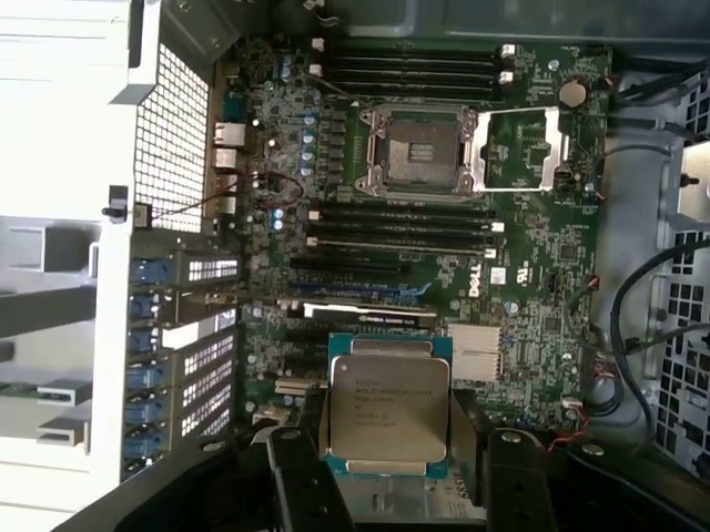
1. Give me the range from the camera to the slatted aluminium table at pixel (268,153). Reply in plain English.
I can't tell, because I don't see any slatted aluminium table.
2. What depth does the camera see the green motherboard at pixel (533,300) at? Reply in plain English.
Approximately 0.354 metres.
